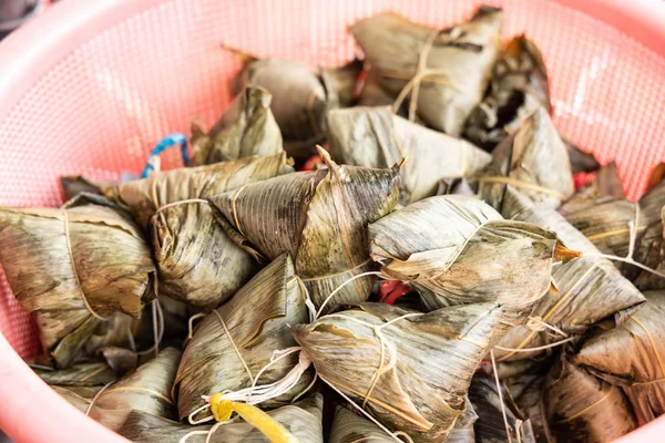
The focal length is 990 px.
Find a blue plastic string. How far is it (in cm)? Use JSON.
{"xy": [165, 146], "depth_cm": 60.2}
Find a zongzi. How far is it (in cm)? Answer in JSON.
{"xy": [467, 253], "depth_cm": 46.6}
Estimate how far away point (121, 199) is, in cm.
54.3
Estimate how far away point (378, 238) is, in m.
0.46
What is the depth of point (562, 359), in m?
0.52
